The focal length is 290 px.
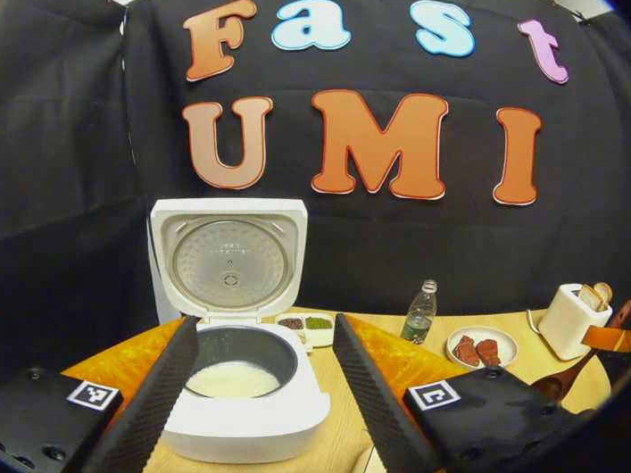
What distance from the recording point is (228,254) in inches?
17.57

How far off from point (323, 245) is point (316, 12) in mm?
805

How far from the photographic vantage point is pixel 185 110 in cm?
80.6

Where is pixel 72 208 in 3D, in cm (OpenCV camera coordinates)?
(-68.2, -7.1, 58.9)

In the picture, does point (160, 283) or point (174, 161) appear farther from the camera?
point (160, 283)

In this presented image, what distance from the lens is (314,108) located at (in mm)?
699

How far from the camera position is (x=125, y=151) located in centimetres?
81.1

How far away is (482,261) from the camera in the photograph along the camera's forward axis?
69.4 cm

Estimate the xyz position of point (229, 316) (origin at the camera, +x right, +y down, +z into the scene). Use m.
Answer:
(-0.155, 0.175, 0.503)

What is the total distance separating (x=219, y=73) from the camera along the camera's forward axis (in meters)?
0.731

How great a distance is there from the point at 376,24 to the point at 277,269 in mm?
769

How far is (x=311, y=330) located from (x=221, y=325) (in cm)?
30.1

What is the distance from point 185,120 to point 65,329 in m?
0.904

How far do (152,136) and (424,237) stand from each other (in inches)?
38.97

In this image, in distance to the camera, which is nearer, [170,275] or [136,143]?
[170,275]

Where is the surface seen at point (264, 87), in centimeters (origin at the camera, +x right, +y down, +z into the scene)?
(-13.3, -48.9, 71.4)

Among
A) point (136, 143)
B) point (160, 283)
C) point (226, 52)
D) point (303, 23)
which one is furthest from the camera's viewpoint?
point (160, 283)

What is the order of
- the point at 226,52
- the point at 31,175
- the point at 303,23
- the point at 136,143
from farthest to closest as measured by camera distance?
the point at 136,143
the point at 226,52
the point at 303,23
the point at 31,175

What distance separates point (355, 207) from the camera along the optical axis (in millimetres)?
758

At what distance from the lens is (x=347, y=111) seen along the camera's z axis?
67.0cm

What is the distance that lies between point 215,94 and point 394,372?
937 millimetres

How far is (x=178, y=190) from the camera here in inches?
37.25
